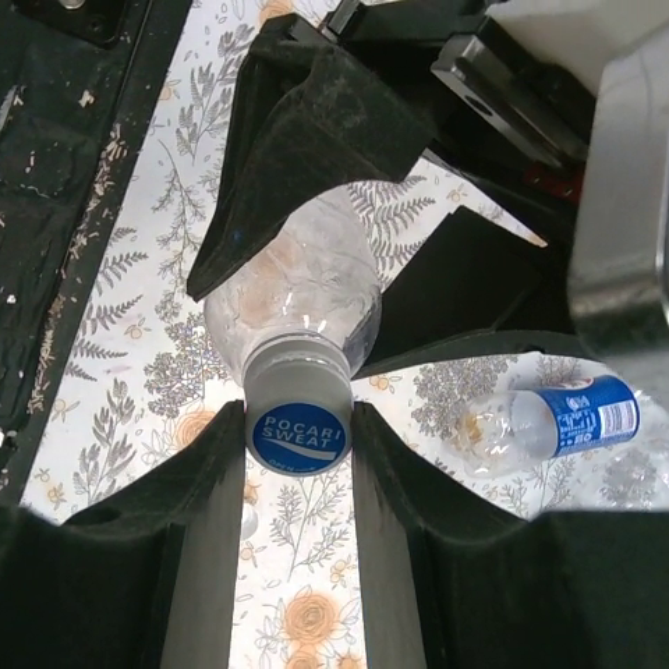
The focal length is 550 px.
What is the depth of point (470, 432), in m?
0.46
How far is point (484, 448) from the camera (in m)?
0.46
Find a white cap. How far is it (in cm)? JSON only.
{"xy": [297, 377], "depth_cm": 14.5}
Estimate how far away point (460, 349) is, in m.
0.17
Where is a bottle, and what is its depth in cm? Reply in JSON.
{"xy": [294, 319], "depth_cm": 16.7}
